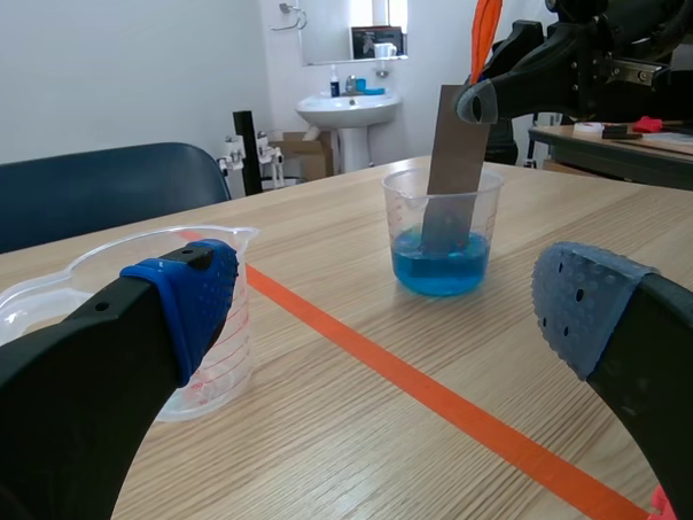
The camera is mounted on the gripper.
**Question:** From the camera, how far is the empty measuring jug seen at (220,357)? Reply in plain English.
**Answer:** In this image, the depth of the empty measuring jug seen at (220,357) is roughly 23.8 cm.

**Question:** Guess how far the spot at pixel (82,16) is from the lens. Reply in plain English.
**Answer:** In camera coordinates, the spot at pixel (82,16) has a depth of 197.9 cm.

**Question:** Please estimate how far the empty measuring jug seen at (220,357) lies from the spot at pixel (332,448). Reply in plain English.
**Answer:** From the empty measuring jug seen at (220,357) to the spot at pixel (332,448) it is 7.4 cm.

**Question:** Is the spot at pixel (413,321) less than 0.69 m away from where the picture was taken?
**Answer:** yes

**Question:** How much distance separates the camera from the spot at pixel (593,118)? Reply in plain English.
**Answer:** Seen from the camera, the spot at pixel (593,118) lies at a depth of 31.7 cm.

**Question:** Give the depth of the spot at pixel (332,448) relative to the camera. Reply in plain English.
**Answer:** The distance from the camera to the spot at pixel (332,448) is 22.1 cm.

